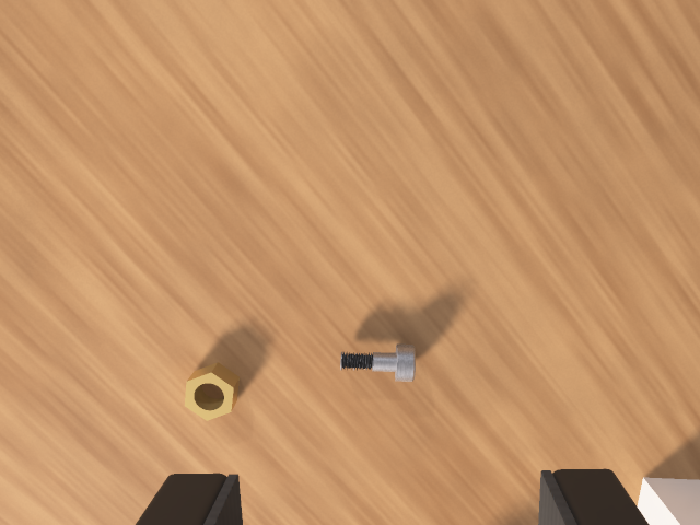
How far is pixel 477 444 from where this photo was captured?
0.235 metres

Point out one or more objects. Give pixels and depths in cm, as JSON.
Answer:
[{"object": "bolt", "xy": [385, 362], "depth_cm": 21.6}, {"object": "nut", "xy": [206, 401], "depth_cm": 23.0}]

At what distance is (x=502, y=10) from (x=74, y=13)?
156 mm

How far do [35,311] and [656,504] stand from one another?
277 mm

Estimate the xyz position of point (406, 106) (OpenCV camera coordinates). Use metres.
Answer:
(0.022, -0.060, 0.203)

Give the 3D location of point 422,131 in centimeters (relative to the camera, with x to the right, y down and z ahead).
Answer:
(2.8, -5.1, 20.5)

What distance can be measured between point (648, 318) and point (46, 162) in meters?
0.252

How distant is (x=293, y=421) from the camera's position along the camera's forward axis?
23.6 cm

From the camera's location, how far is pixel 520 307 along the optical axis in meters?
0.220

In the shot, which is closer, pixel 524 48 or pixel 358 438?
pixel 524 48

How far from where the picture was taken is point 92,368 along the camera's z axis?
23.4 centimetres

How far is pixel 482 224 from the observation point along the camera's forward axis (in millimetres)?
212

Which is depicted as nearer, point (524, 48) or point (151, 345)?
point (524, 48)

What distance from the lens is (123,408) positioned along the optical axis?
238 millimetres

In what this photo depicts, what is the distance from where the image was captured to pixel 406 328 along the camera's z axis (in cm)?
22.4

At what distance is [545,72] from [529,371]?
123 mm

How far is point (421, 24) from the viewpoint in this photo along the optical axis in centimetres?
19.6
